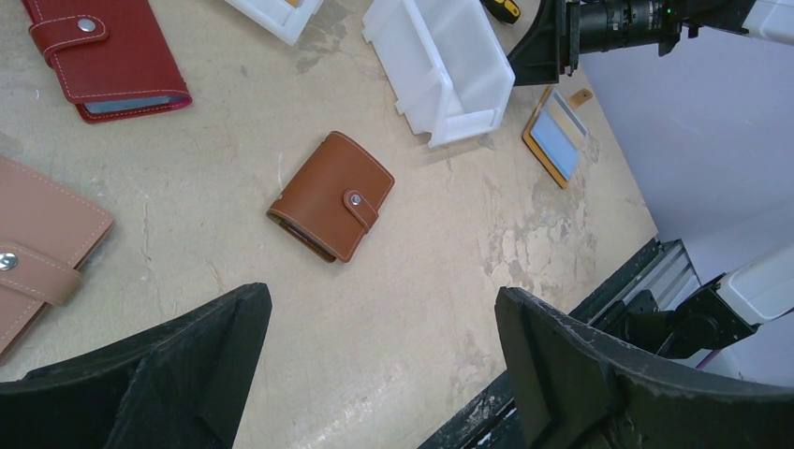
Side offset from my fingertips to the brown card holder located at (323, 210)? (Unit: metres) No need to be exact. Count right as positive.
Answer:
-0.06
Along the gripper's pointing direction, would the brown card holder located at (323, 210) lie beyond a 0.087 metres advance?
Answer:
yes
